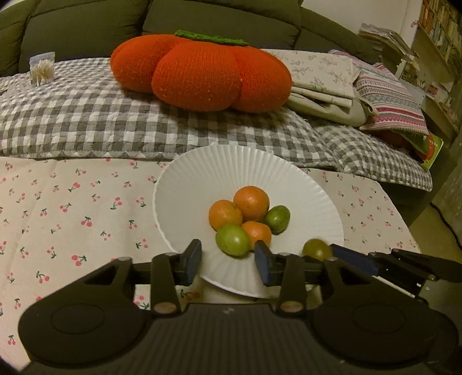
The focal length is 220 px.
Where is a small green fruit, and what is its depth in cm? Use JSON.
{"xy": [278, 219], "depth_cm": 23.5}
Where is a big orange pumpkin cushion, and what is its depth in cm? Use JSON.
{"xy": [202, 71], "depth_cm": 25.8}
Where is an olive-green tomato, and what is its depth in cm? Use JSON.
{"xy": [316, 249], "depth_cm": 17.2}
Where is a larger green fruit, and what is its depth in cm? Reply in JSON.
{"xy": [232, 240], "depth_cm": 18.7}
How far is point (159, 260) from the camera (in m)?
0.10
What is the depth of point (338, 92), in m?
0.46
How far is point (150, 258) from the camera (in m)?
0.19
